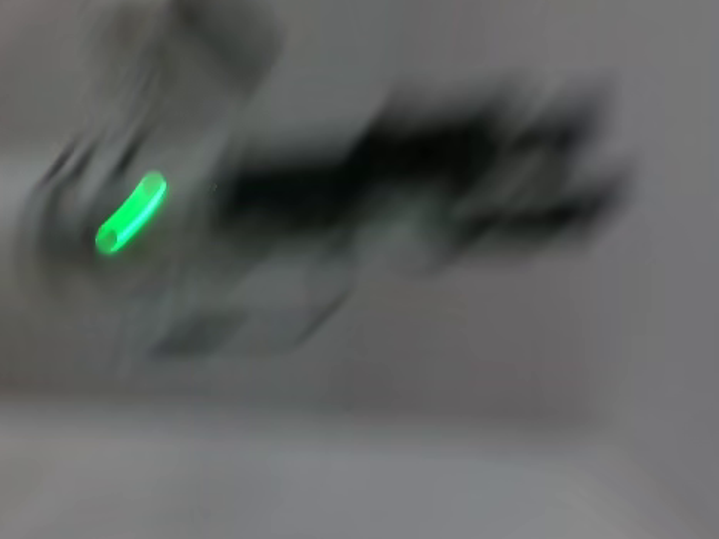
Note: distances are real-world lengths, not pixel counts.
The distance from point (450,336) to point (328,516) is 19.2cm.
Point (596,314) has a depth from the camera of 59.6cm.
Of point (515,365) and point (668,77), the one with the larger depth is point (515,365).
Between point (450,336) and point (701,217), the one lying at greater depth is point (450,336).
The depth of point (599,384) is 59.9cm.
